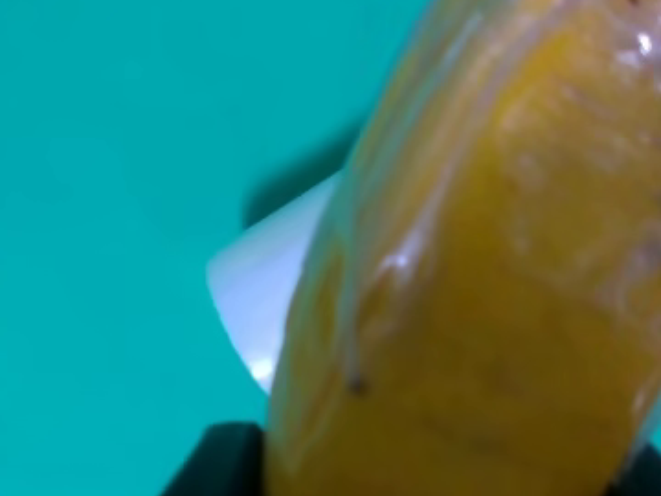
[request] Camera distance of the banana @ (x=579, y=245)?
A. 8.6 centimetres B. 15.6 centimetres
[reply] A.
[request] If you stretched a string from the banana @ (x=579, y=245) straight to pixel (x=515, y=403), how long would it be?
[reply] 1.4 centimetres
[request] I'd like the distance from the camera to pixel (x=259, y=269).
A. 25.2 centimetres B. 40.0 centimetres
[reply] A.
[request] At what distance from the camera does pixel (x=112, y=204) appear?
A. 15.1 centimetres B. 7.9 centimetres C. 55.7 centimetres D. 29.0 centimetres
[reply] D.
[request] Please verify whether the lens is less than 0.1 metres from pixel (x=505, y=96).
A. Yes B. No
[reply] A.
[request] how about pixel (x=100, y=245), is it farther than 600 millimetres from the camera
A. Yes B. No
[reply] B.
